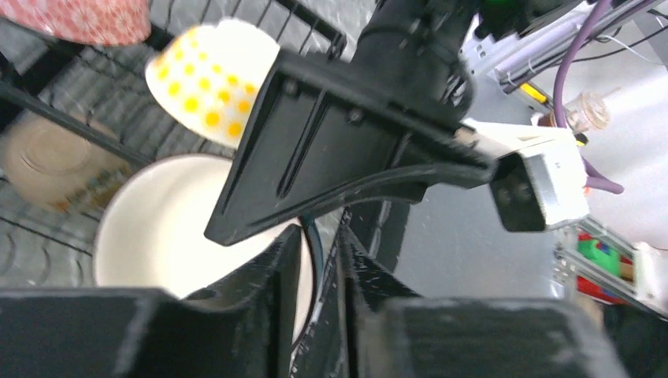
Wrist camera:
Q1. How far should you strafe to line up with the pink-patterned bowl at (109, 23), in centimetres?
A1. Left by 14.6 centimetres.

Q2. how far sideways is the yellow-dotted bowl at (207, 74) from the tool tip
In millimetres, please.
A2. Left by 77 millimetres.

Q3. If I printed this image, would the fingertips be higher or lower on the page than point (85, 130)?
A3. Lower.

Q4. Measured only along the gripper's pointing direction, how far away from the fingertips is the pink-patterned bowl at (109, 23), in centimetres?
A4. 14.8 centimetres.

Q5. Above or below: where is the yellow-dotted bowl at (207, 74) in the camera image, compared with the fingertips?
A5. Above.

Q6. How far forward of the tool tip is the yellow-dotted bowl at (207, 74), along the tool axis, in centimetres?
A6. 11.6 centimetres.

